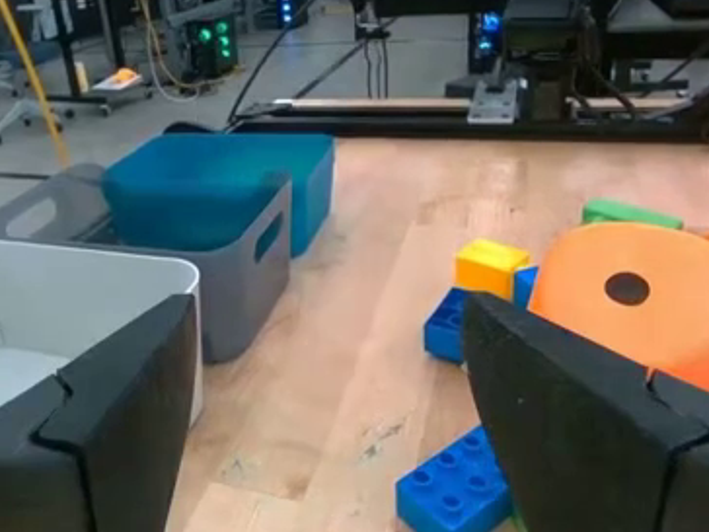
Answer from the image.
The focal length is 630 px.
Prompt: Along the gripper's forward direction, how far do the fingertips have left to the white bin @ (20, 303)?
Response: around 10.3 in

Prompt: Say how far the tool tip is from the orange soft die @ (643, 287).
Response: around 8.5 in

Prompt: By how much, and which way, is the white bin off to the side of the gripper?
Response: left 6.7 in

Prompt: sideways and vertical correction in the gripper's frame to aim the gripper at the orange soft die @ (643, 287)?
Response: right 5.9 in, down 2.7 in

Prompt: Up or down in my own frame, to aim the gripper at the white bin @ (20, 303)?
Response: down

